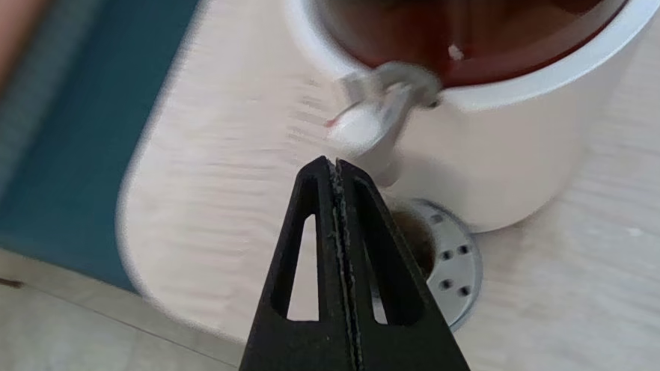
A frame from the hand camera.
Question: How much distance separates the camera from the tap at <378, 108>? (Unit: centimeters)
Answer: It's roughly 20.6 cm from the lens.

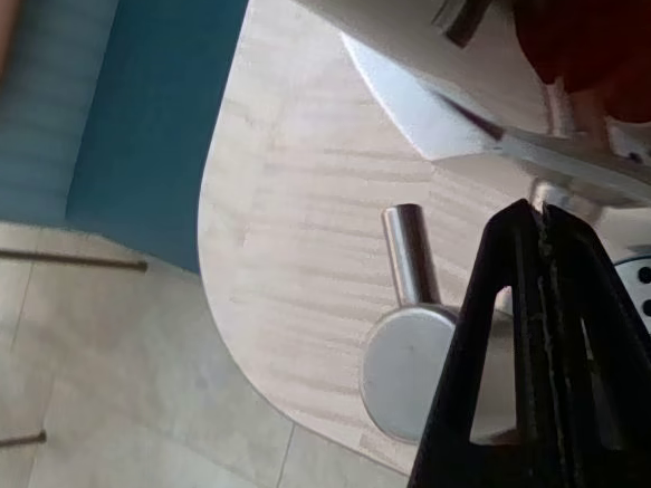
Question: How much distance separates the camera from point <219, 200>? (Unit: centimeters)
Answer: It's roughly 54.0 cm from the lens.

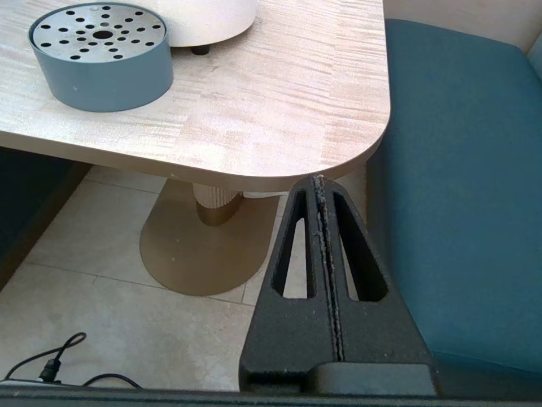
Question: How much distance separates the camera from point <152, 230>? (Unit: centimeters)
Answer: It's roughly 111.8 cm from the lens.

